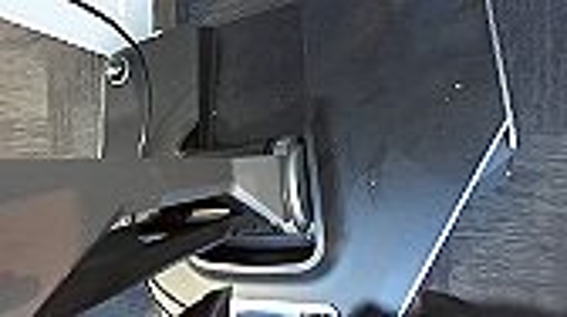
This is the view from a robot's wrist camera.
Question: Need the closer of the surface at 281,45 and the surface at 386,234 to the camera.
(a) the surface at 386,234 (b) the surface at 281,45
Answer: a

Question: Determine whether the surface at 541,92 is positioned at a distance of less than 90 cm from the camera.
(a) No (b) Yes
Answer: b

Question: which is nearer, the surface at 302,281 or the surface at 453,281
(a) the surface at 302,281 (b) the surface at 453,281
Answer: a

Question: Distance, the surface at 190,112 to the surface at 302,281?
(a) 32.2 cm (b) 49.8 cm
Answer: a

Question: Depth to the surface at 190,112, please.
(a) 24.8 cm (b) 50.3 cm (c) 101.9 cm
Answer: b

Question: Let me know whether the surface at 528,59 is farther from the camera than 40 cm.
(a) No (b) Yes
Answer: b

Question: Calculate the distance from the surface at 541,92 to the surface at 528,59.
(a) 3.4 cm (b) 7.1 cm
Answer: b

